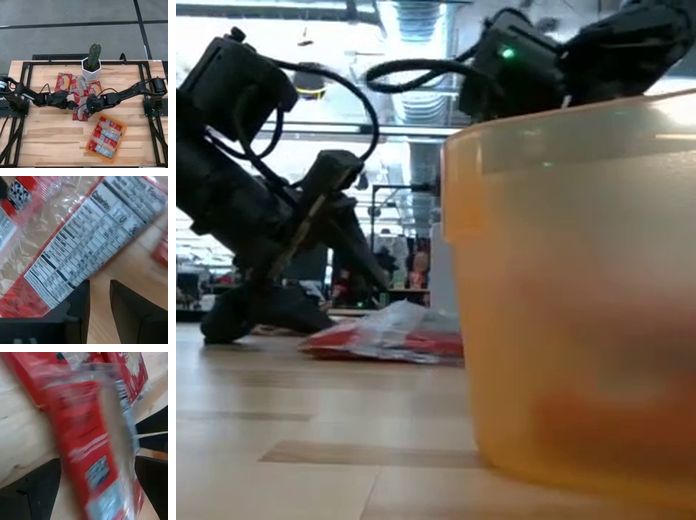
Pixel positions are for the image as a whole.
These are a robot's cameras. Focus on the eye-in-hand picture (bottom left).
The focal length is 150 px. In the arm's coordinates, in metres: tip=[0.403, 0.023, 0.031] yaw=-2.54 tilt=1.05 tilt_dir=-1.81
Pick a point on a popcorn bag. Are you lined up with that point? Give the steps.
Popcorn bag: at (94, 446)
Spot straight below the gripper: (81, 464)
Error right in the image ≈ 0.011 m
Error up in the image ≈ 0.016 m
Image right, in the arm's axes = (cos(yaw), sin(yaw)) = (cos(-2.54), sin(-2.54)) = (-0.824, -0.566)
Image up, in the arm's axes = (-sin(yaw), cos(yaw)) = (0.566, -0.824)
Move = error right * image right + error up * image up = 0.011 * (-0.824, -0.566) + 0.016 * (0.566, -0.824) = (0.000, -0.019) m
New position = tip + move = (0.403, 0.023) + (0.000, -0.019) = (0.403, 0.004) m
Distance to move = sqrt(0.000^2 + (-0.019)^2) = 0.019 m
Lined up (within 0.02 m)? 0.019 < 0.02, so yes
